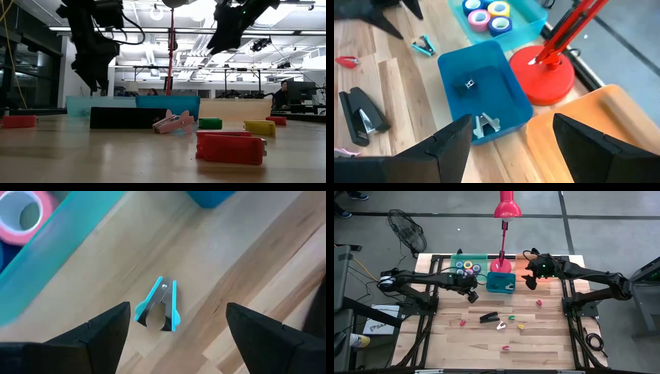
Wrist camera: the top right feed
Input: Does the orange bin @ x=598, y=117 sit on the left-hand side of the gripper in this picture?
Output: No
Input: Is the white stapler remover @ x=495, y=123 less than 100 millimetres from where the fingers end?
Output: No
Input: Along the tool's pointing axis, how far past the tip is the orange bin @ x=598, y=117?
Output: 18.8 centimetres
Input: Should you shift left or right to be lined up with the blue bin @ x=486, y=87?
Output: Left
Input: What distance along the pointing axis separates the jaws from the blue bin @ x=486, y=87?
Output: 24.9 centimetres
